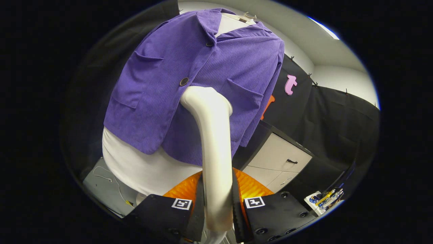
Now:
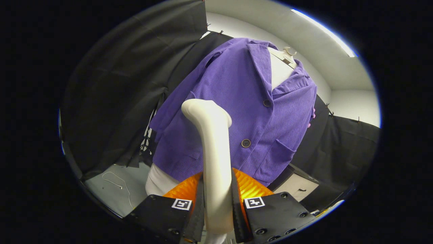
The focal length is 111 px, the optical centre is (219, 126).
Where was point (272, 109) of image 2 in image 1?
[214, 46]
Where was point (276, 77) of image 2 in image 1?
[225, 27]
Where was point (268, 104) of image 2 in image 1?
[210, 44]
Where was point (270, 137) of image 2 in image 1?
[217, 75]
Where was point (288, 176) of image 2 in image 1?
[265, 135]
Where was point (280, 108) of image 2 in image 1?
[229, 48]
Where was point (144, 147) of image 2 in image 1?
hidden
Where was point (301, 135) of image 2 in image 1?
[268, 79]
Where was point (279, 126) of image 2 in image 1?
[230, 65]
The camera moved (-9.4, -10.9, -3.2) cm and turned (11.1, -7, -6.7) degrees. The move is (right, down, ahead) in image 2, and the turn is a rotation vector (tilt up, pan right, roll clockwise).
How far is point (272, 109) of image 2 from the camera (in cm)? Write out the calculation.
In image 1: (214, 46)
Lens distortion: too large to triangulate
Depth ~ 24.5 cm
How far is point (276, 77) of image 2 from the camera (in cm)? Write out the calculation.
In image 1: (225, 27)
Lens distortion: too large to triangulate
Depth ~ 27.6 cm
